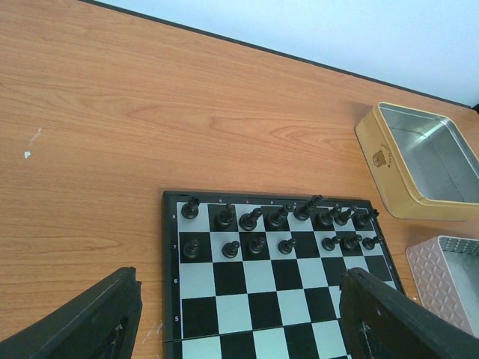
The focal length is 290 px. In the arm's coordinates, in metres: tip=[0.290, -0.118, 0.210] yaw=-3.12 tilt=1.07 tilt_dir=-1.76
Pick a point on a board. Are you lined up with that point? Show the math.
Board: pixel (266, 304)
Going straight down, the gripper lands at: (162, 341)
Gap right in the image ≈ 0.094 m
Gap up in the image ≈ 0.035 m
Image right, in the arm's axes = (cos(yaw), sin(yaw)) = (cos(-3.12), sin(-3.12)) = (-1.000, -0.022)
Image up, in the arm's axes = (-sin(yaw), cos(yaw)) = (0.022, -1.000)
Move = gap right × image right + gap up × image up = 0.094 × (-1.000, -0.022) + 0.035 × (0.022, -1.000) = (-0.093, -0.037) m
Goal = tip + move = (0.290, -0.118) + (-0.093, -0.037) = (0.197, -0.155) m
Length of the move = √((-0.093)² + (-0.037)²) = 0.100 m
Lined up (within 0.02 m)? 0.100 ≥ 0.02, so no
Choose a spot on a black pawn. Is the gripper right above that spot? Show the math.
Black pawn: pixel (248, 220)
Going straight down, the gripper lands at: (162, 341)
Gap right in the image ≈ 0.070 m
Gap up in the image ≈ 0.114 m
Image right, in the arm's axes = (cos(yaw), sin(yaw)) = (cos(-3.12), sin(-3.12)) = (-1.000, -0.022)
Image up, in the arm's axes = (-sin(yaw), cos(yaw)) = (0.022, -1.000)
Move = gap right × image right + gap up × image up = 0.070 × (-1.000, -0.022) + 0.114 × (0.022, -1.000) = (-0.067, -0.116) m
Goal = tip + move = (0.290, -0.118) + (-0.067, -0.116) = (0.223, -0.234) m
Length of the move = √((-0.067)² + (-0.116)²) = 0.134 m
Lined up (within 0.02 m)? 0.134 ≥ 0.02, so no
